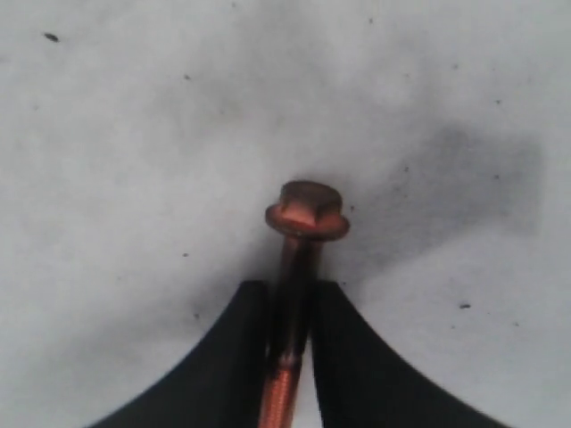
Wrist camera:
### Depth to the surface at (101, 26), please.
From where the picture was taken, the surface at (101, 26) is about 0.094m away.

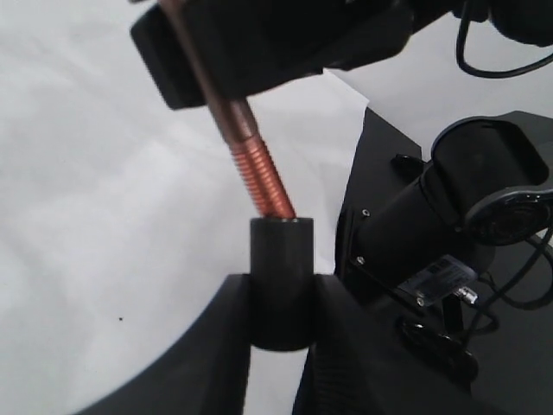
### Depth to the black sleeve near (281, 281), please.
From where the picture was taken, the black sleeve near (281, 281) is about 0.107m away.

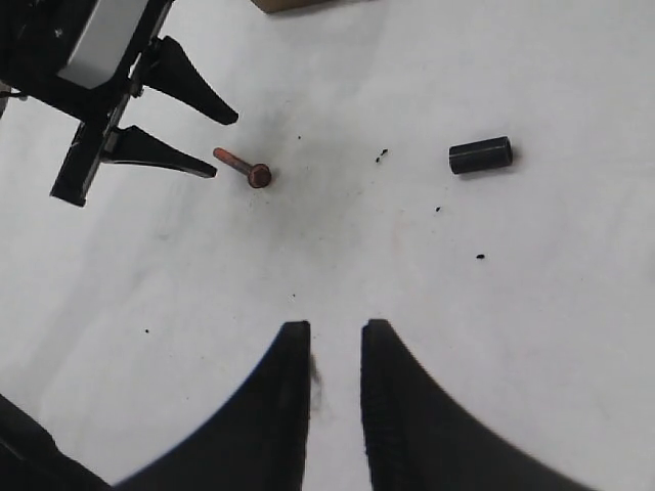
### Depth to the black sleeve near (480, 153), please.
From where the picture was taken, the black sleeve near (480, 153) is about 0.303m away.

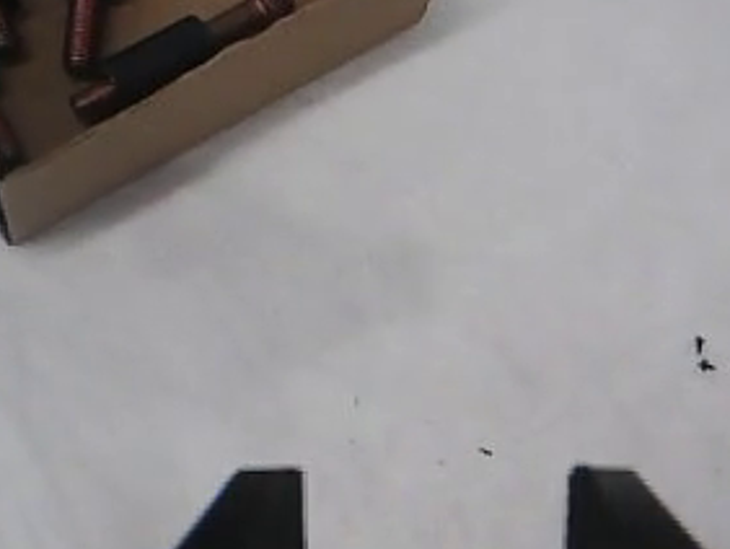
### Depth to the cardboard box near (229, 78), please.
From where the picture was taken, the cardboard box near (229, 78) is about 0.352m away.

